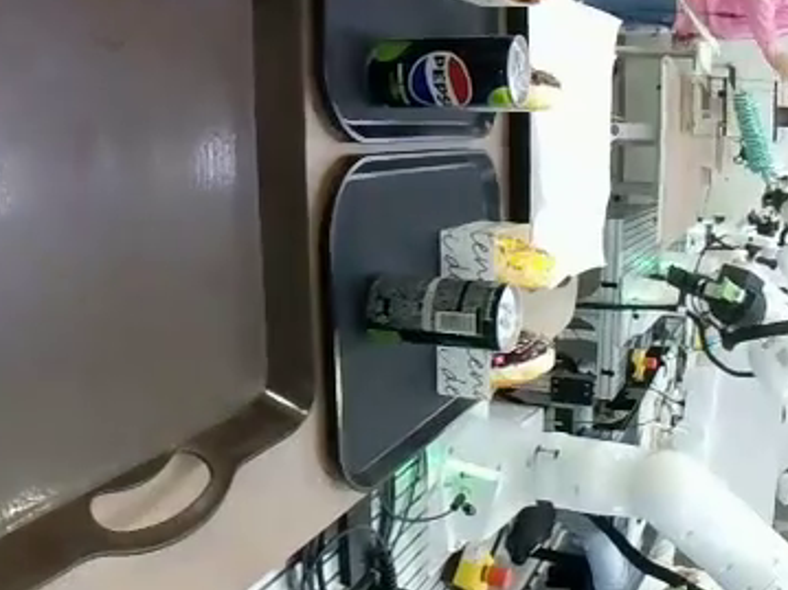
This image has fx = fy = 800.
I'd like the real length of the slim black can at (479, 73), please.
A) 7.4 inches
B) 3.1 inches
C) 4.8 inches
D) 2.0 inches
C)
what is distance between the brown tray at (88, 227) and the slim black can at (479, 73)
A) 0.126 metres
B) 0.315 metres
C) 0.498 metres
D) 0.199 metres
B)
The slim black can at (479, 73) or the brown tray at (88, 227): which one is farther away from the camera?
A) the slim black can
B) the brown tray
A)
